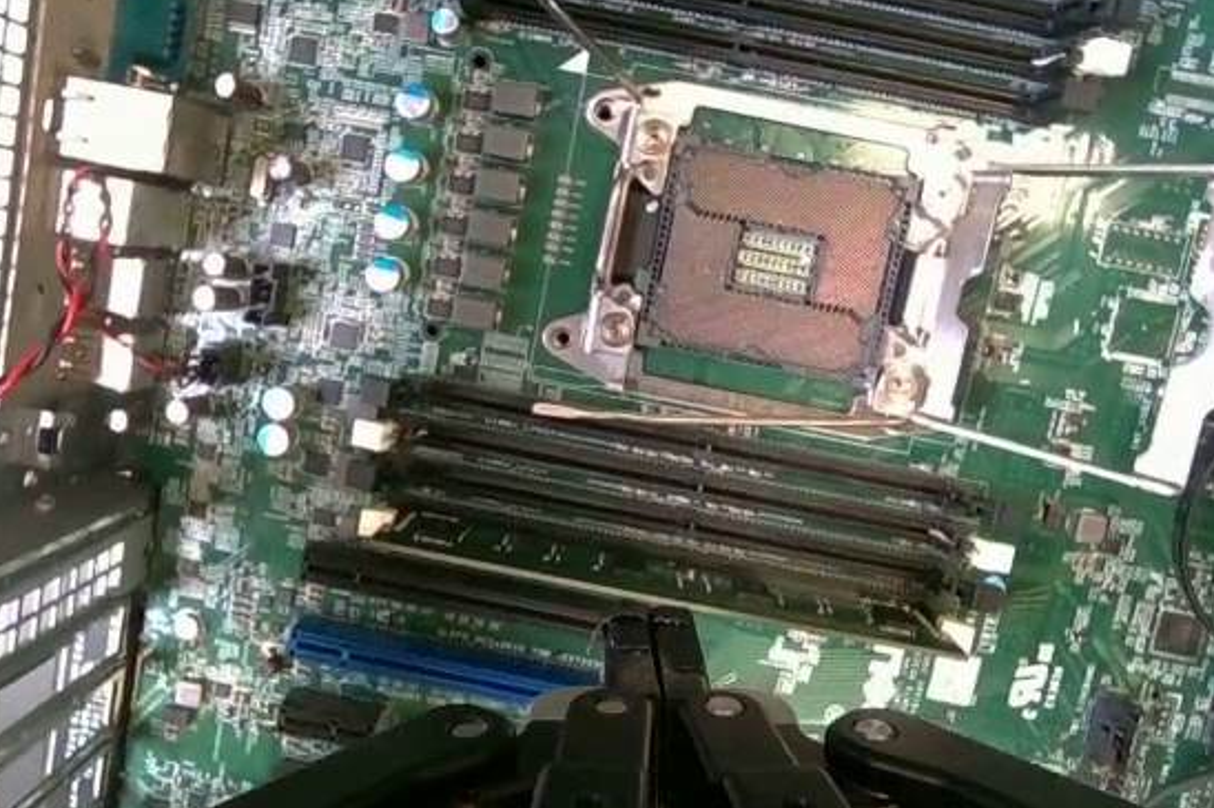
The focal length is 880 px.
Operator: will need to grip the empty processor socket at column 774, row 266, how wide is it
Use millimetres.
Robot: Approx. 58 mm.
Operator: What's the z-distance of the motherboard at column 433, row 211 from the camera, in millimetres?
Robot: Approx. 214 mm.
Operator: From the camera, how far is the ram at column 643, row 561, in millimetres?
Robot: Approx. 209 mm.
